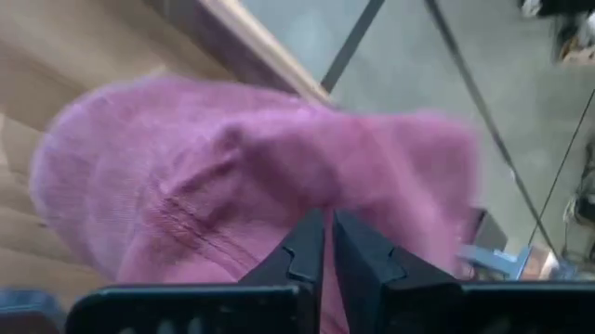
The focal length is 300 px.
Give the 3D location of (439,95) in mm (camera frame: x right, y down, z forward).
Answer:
(694, -379, 1539)

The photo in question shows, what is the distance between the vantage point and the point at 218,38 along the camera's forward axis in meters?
0.21

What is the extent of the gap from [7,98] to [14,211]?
0.06m

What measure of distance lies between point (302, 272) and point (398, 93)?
1391mm

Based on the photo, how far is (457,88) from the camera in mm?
1643

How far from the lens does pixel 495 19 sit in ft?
5.62

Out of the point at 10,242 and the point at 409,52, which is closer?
the point at 10,242

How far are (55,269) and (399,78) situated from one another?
1.36 metres

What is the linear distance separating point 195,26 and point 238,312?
20.5 centimetres

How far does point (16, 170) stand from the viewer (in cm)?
16.0

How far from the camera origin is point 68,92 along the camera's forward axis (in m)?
0.17

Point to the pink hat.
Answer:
[232, 167]

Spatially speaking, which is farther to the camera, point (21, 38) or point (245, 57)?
point (245, 57)

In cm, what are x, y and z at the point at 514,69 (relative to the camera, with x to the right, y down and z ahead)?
(139.5, -66.2, 197.7)

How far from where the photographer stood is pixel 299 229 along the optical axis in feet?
0.28

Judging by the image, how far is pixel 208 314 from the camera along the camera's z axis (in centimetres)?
3.5

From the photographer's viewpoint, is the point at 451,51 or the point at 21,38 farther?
the point at 451,51

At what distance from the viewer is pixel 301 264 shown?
0.212 ft
